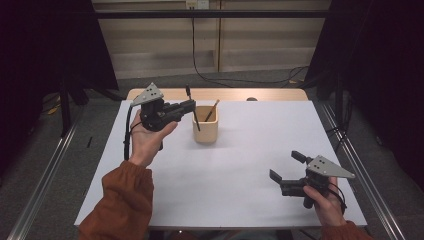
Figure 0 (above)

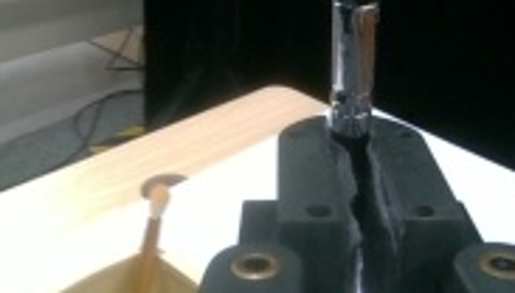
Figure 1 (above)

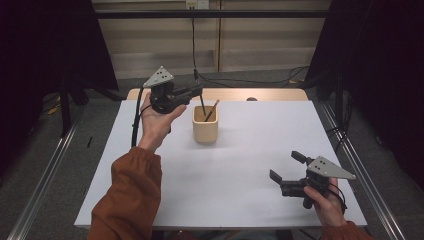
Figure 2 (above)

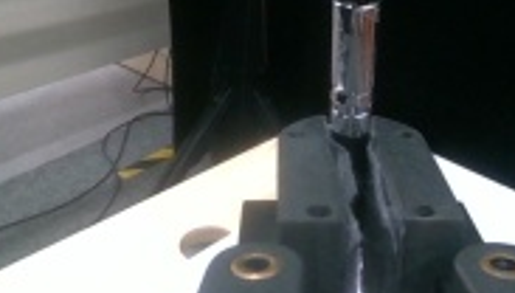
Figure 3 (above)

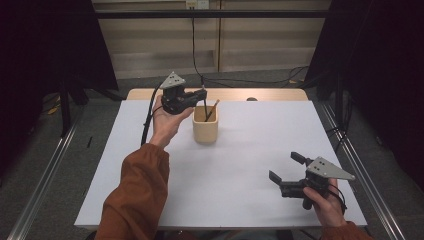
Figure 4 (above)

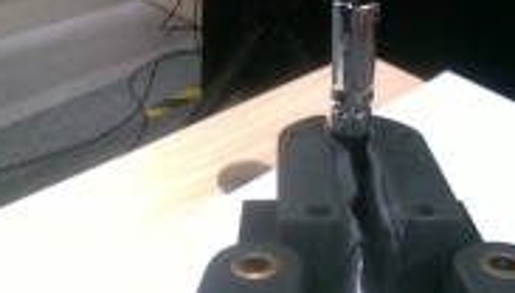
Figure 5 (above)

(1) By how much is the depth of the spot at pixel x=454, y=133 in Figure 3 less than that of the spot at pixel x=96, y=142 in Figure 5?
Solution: 0.30m.
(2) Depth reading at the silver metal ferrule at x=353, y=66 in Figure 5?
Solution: Roughly 0.09m.
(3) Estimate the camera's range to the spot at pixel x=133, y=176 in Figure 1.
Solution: Roughly 0.53m.
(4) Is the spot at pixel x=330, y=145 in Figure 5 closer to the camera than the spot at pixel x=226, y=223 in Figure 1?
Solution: Yep.
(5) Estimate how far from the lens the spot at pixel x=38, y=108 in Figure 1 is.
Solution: Roughly 1.85m.
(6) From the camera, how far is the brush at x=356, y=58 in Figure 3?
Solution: Roughly 0.09m.
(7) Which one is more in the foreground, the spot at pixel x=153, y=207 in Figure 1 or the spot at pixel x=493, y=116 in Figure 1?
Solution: The spot at pixel x=153, y=207 in Figure 1.
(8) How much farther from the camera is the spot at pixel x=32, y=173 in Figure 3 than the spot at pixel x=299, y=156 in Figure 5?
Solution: 1.62m.
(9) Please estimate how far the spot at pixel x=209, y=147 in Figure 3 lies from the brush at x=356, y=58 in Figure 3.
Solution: Roughly 1.50m.
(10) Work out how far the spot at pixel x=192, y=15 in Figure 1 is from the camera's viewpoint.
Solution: Roughly 1.49m.
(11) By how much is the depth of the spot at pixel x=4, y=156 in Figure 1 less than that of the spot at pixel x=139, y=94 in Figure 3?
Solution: 0.41m.
